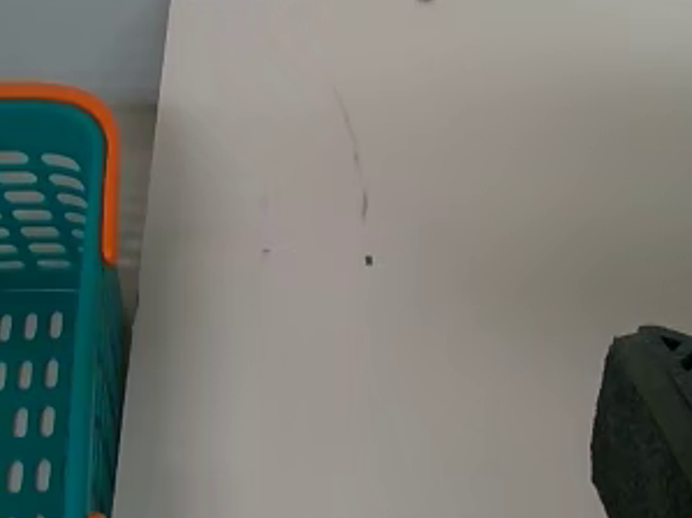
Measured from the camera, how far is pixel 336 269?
0.504 m

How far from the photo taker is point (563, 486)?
0.446 metres

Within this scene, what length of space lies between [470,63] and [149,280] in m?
0.247

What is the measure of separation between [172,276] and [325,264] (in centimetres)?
8.5

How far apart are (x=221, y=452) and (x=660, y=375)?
0.372 metres

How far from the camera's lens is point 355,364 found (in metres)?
0.476

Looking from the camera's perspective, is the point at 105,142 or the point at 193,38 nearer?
the point at 105,142

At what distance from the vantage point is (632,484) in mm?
103

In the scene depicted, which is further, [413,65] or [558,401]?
[413,65]

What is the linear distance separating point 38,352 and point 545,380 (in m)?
0.349

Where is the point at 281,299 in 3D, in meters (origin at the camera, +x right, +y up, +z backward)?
(-0.035, -0.022, -0.494)

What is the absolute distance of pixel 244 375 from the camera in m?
0.472

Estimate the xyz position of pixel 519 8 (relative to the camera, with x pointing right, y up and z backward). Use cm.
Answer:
(11.5, 16.7, -60.4)

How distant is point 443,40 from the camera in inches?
23.13

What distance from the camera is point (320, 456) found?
452 millimetres

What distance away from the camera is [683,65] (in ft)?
1.908

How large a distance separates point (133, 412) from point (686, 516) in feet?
1.321

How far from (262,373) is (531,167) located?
0.203 meters

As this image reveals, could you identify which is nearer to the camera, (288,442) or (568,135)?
(288,442)

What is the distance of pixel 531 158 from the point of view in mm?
544

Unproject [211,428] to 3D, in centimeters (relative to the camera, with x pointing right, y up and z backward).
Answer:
(-6.8, -8.7, -45.7)
